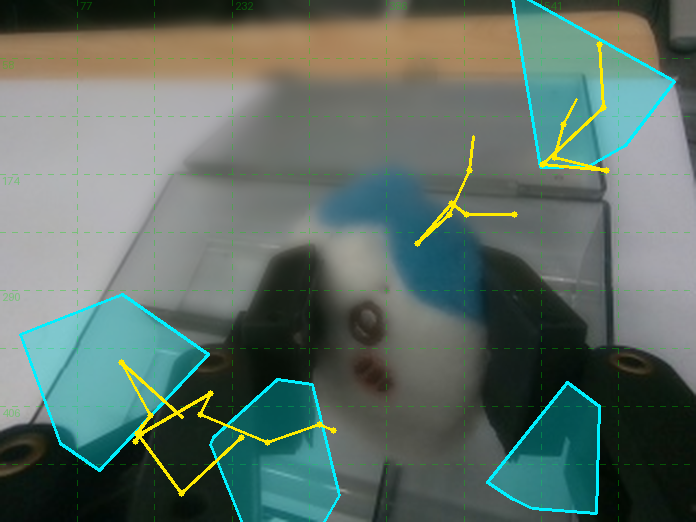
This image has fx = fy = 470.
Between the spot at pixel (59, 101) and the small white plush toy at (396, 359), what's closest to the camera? the small white plush toy at (396, 359)
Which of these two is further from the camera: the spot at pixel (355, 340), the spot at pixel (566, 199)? the spot at pixel (566, 199)
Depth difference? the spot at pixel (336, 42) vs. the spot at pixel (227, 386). ~30.0 cm
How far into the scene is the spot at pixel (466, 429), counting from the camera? ~9.7 cm
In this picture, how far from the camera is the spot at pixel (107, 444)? ~6.4 cm
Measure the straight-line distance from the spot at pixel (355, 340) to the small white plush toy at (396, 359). ~0.9 cm
